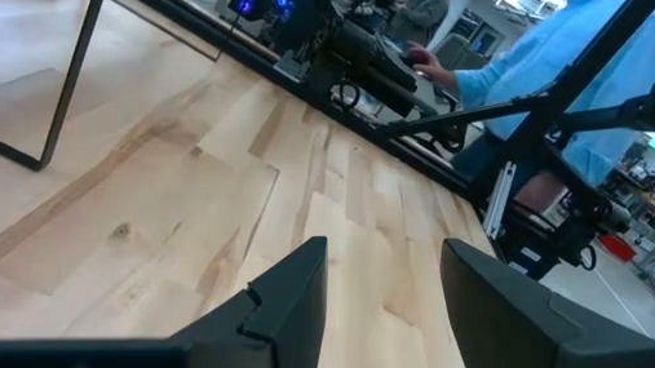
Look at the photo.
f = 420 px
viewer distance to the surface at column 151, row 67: 47 centimetres
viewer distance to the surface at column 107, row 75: 41 centimetres
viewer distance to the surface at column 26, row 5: 43 centimetres
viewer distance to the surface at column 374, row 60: 72 centimetres
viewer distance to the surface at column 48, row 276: 24 centimetres
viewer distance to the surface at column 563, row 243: 87 centimetres
